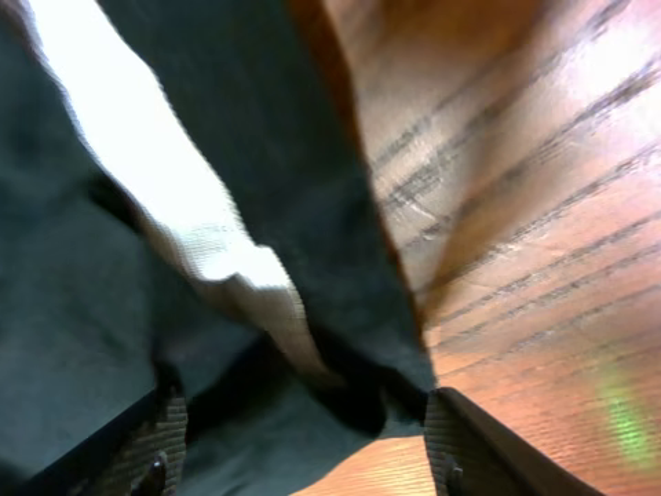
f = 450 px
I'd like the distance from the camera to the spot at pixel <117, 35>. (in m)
0.060 m.
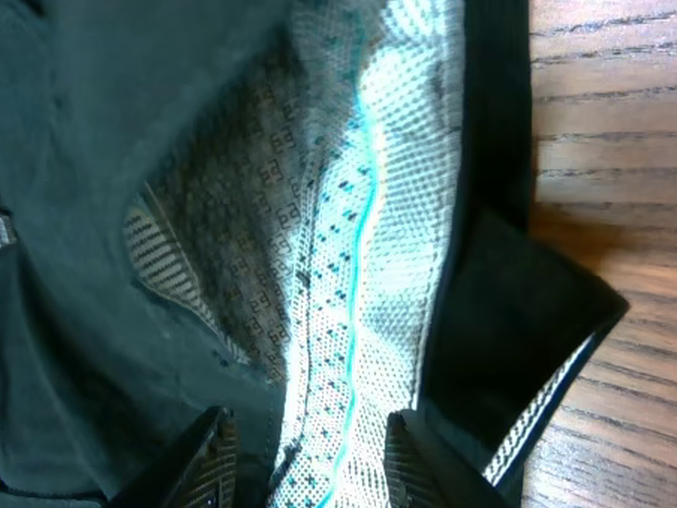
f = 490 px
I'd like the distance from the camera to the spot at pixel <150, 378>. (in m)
0.201 m.
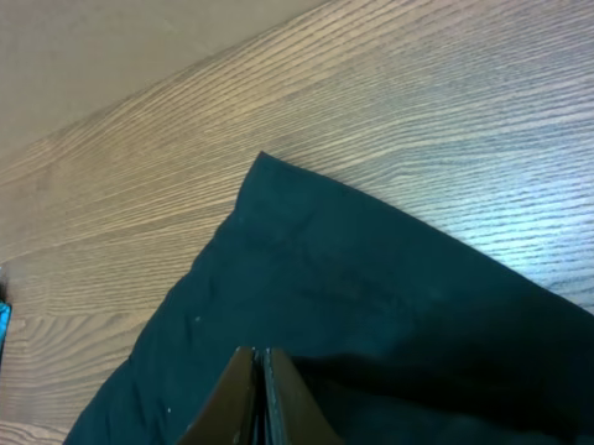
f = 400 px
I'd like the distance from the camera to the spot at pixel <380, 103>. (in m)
0.317 m.
